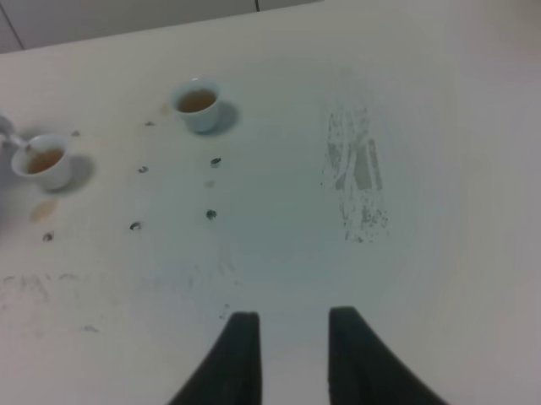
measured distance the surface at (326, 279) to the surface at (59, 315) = 22.6 cm
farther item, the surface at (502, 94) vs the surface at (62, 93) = the surface at (62, 93)
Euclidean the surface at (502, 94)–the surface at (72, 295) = 45.0 cm
